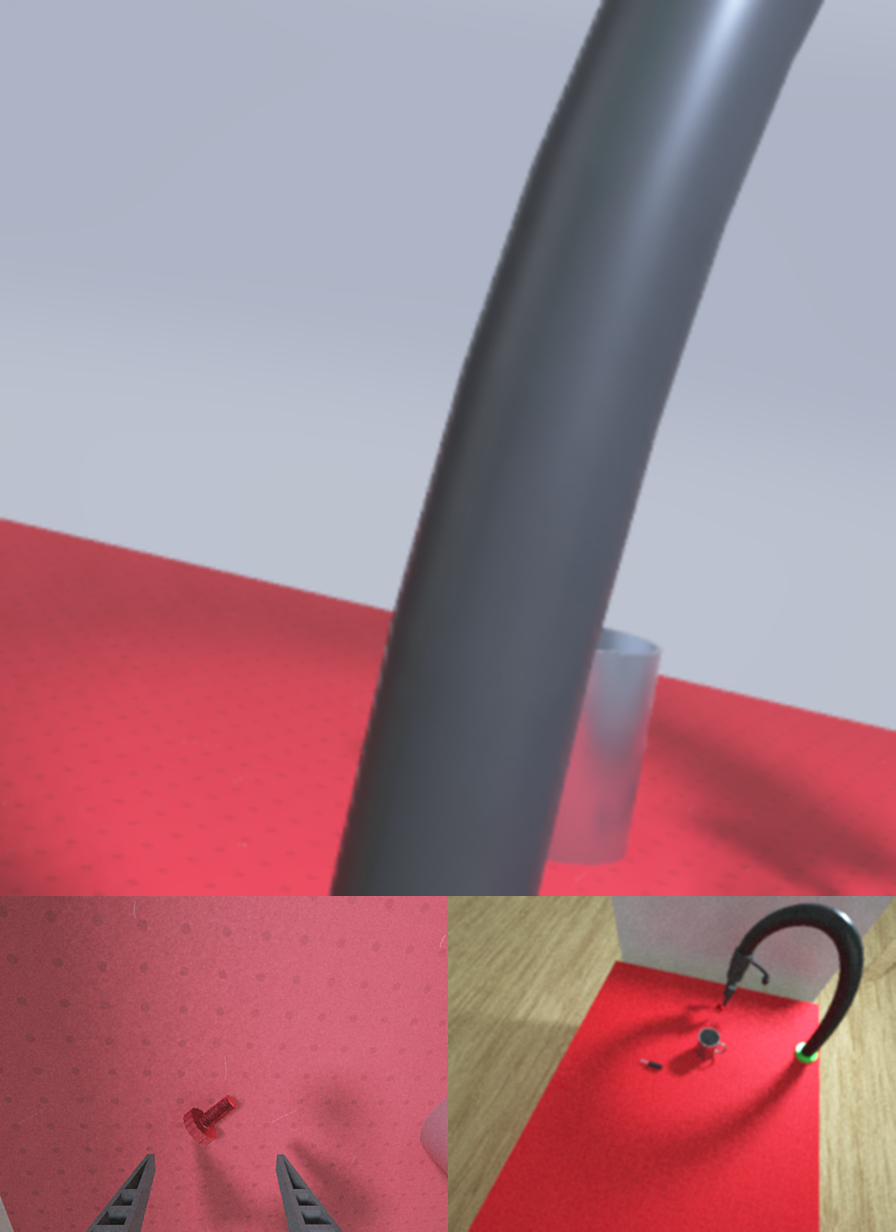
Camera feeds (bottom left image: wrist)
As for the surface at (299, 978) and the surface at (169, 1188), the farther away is the surface at (169, 1188).
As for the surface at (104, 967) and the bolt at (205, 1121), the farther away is the bolt at (205, 1121).
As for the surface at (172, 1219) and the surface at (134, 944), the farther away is the surface at (172, 1219).
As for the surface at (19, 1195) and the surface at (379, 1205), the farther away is the surface at (379, 1205).
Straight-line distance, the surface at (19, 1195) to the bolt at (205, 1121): 18 cm.
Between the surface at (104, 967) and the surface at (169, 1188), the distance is 20 cm.
